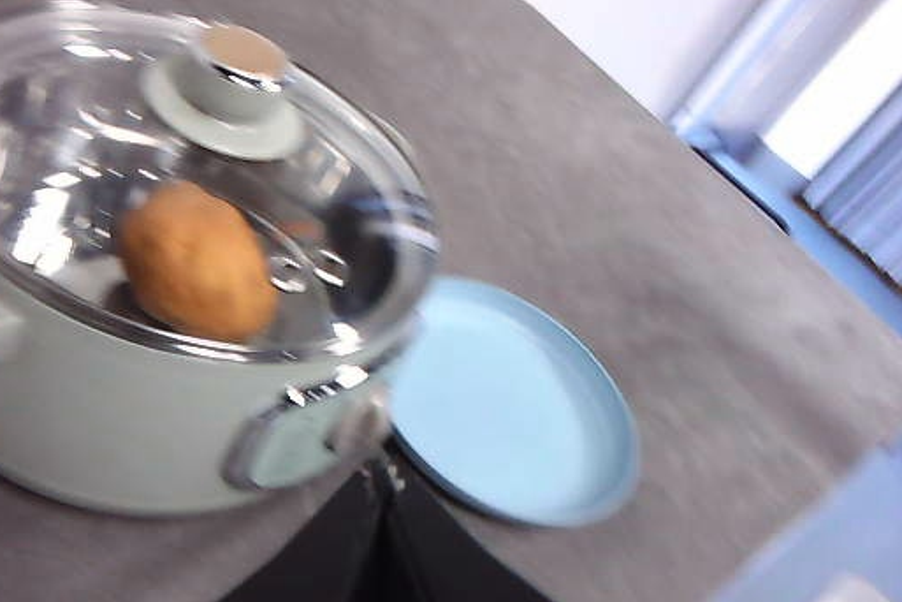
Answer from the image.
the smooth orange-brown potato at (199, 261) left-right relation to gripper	Left.
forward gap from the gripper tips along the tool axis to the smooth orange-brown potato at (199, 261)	9.5 in.
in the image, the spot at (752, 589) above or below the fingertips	Below.
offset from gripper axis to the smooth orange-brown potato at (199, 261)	Left 3.3 in / down 1.2 in.
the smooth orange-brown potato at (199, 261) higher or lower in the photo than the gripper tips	Higher.
